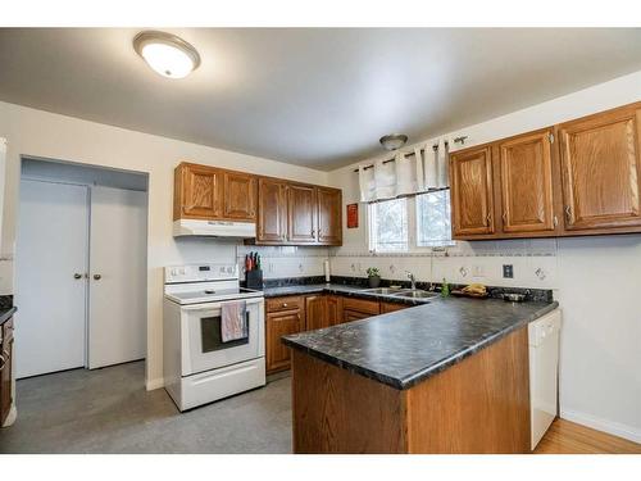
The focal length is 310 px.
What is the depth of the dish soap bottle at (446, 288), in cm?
266.4
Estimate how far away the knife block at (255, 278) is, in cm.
323.5
